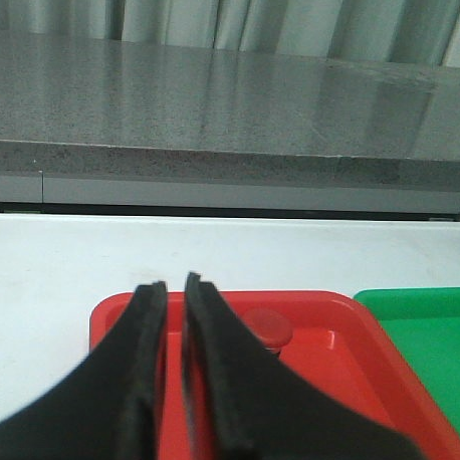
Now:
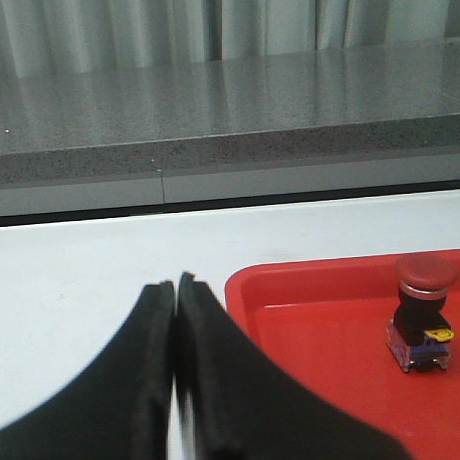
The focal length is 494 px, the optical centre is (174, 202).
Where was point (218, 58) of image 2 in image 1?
[118, 38]
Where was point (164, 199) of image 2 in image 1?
[42, 198]
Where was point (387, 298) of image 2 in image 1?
hidden
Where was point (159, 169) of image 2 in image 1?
[40, 170]
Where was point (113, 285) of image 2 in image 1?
out of view
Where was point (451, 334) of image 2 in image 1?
hidden
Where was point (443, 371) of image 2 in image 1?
hidden
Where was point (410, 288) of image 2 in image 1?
hidden
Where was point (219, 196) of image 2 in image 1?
[99, 203]
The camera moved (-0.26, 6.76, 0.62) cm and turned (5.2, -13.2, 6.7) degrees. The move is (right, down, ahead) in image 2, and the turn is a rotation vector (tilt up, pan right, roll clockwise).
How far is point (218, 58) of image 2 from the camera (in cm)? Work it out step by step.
Match in image 1: (118, 38)
Lens distortion: small
With the camera's turn undone = (118, 38) rotated by (-5.2, 13.2, -6.7) degrees = (216, 88)
Parallax in y = 88 - 58 = 30 px
Pixels from centre = 88 - 202 = -114 px
Depth = (focal length · move down - pixels from centre · move ahead) / parallax = (494 · 6.76 - (-114) · 0.62) / 30 = (3339.44 - (-70.68)) / 30 = 3410.12 / 30 = 113.7 cm
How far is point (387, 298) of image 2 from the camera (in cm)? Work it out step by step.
Match in image 1: hidden, so can't triangulate
Estimated depth ≈ 42.8 cm
